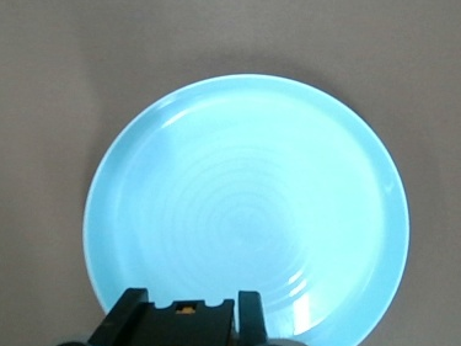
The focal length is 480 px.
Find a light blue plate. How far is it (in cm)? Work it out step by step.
Pixel: (248, 181)
Edges: (98, 167), (405, 250)
Apparent span = √((405 − 98)² + (250 − 167)²) = 318 px
True span ≈ 18.2 cm
Depth = focal length × true span ÷ apparent span = 480 × 18.2 ÷ 318 = 27.5 cm
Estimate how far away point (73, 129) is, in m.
0.28
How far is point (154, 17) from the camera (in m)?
0.27
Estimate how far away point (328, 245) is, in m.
0.29
